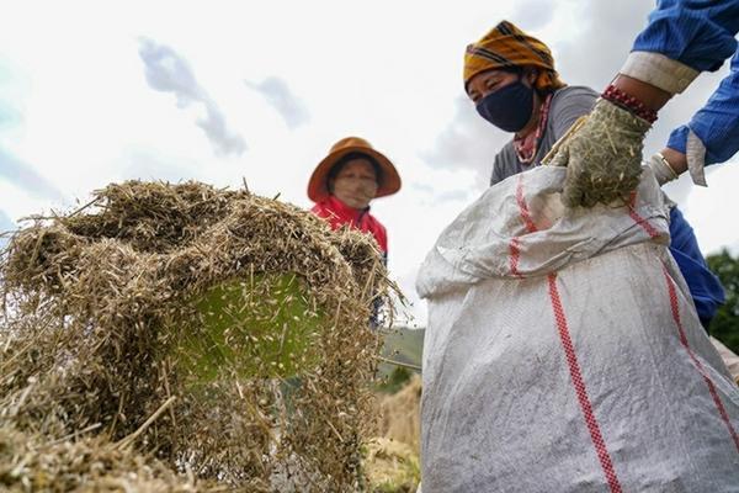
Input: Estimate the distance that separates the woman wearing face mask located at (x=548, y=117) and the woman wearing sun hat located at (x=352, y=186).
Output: 118.1 cm
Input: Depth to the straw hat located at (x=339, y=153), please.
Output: 296.8 cm
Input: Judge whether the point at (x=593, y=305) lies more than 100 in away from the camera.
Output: no
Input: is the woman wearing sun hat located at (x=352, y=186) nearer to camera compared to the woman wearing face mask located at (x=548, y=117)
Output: no
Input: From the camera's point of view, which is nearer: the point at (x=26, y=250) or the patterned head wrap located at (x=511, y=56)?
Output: the point at (x=26, y=250)
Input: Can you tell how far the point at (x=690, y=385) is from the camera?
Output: 146.5 cm
